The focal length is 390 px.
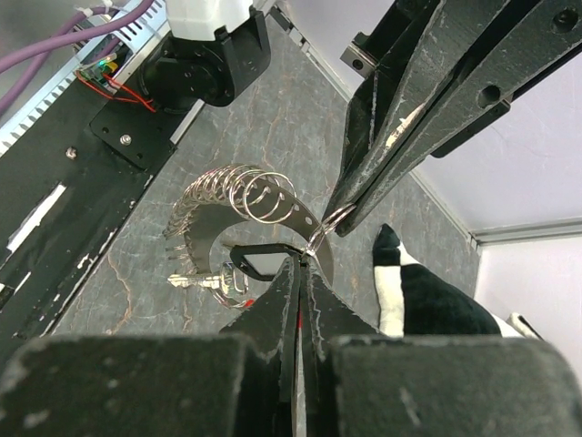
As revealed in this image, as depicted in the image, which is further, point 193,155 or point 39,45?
point 193,155

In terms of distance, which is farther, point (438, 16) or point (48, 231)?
point (48, 231)

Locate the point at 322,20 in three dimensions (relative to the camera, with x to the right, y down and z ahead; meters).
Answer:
(0.053, -0.329, 0.651)

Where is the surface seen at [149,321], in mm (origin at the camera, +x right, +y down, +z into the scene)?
(-145, 106, 407)

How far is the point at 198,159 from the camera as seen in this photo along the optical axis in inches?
18.53

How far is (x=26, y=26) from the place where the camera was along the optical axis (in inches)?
14.69

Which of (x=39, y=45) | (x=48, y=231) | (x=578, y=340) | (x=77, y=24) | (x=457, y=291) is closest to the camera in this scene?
(x=39, y=45)

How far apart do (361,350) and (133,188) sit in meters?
0.42

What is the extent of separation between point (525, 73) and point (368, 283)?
1.707 ft

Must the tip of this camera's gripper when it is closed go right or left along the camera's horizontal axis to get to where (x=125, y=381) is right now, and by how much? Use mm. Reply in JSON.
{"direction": "left", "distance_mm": 17}

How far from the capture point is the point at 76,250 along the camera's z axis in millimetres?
373

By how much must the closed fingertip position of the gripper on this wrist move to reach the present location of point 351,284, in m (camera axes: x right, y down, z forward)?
(0.091, 0.085, 0.459)

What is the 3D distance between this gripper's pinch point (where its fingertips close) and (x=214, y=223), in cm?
5.7

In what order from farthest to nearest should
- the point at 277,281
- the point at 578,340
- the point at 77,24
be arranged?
the point at 578,340
the point at 77,24
the point at 277,281

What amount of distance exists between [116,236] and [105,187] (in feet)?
0.16

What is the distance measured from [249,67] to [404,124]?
250 mm

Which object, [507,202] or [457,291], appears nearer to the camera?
[457,291]

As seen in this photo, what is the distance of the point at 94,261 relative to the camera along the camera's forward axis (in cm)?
38.4

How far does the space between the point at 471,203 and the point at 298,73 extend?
52.2cm

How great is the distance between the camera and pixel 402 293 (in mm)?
618

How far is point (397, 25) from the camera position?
189 mm

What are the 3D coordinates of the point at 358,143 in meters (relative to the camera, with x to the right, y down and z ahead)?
(0.033, -0.036, 0.189)

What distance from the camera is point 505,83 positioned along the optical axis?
0.14 meters

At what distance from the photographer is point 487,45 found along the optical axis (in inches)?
5.72

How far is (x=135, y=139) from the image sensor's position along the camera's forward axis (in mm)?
417

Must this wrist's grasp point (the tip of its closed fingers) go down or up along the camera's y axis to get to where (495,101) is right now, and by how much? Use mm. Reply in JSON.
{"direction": "up", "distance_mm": 63}

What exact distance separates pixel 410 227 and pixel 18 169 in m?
0.61
